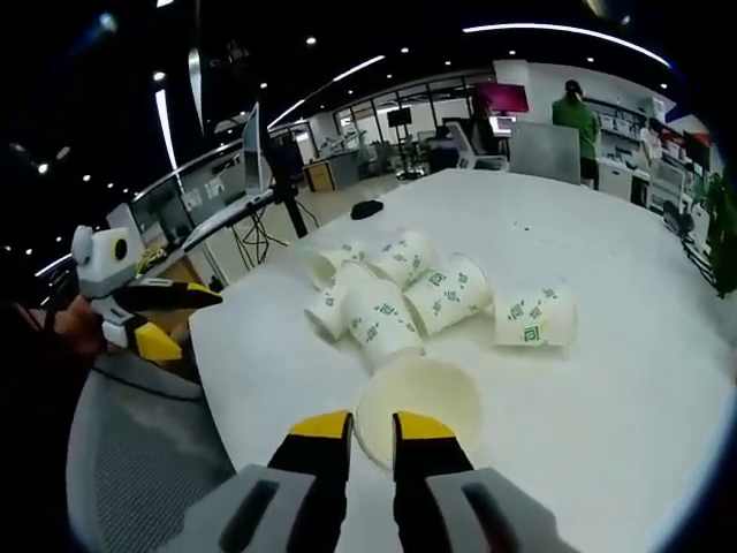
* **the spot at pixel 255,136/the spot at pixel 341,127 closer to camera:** the spot at pixel 255,136
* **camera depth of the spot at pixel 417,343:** 209mm
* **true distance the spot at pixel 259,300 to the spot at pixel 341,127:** 6067mm
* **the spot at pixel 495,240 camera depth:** 402mm
